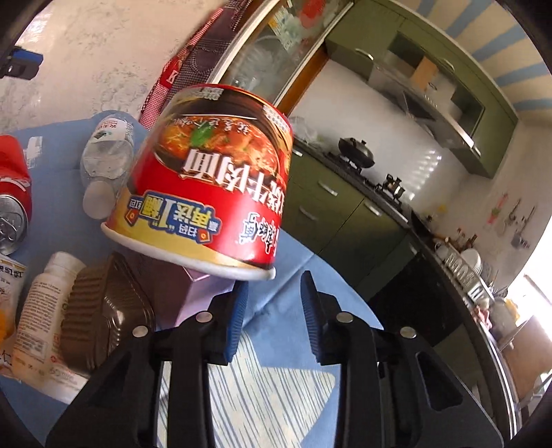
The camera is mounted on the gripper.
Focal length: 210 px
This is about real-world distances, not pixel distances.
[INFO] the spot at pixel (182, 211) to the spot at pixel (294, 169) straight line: 1.3 m
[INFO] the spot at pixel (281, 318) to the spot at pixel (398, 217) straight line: 1.3 m
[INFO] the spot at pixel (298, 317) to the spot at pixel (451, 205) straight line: 2.0 m
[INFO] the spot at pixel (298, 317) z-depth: 0.2 m
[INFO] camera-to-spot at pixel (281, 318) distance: 0.2 m
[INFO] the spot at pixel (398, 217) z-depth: 1.2 m
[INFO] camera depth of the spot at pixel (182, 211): 0.1 m
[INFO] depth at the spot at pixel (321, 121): 1.6 m
